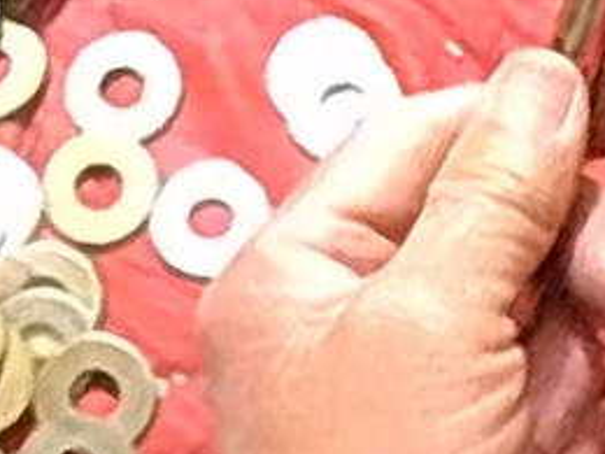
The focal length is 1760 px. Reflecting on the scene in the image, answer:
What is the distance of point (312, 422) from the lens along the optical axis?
0.264 m

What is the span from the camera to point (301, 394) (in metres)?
0.266

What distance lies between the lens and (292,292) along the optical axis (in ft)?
0.949

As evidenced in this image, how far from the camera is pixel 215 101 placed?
389 millimetres

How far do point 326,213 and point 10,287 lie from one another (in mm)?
103

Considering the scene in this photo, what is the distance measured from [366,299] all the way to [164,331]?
0.366 feet

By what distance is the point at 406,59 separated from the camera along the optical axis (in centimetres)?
38.7

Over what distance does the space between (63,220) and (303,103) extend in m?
0.056

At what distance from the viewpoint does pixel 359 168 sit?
0.302 meters

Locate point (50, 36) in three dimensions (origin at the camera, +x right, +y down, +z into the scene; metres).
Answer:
(-0.054, -0.041, 0.398)

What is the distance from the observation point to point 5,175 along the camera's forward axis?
0.386m

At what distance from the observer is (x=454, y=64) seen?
1.265 feet

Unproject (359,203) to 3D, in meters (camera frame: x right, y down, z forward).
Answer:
(0.010, -0.004, 0.299)

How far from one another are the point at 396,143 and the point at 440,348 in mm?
55

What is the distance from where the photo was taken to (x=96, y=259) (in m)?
0.379

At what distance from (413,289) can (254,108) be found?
0.127 m

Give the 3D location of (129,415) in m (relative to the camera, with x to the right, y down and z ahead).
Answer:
(-0.035, 0.039, 0.367)
